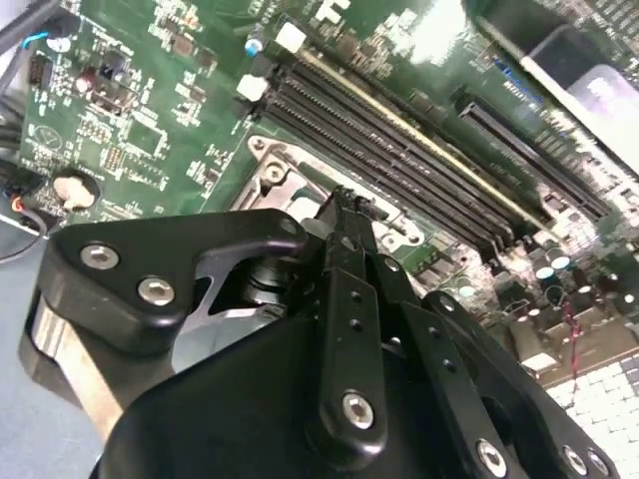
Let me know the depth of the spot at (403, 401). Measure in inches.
The camera is 3.0 inches from the spot at (403, 401).
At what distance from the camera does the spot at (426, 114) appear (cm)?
Around 16.4 centimetres.
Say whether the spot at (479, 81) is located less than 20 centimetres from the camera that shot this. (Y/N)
Y
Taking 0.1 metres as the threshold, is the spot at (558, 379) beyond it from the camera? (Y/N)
Y
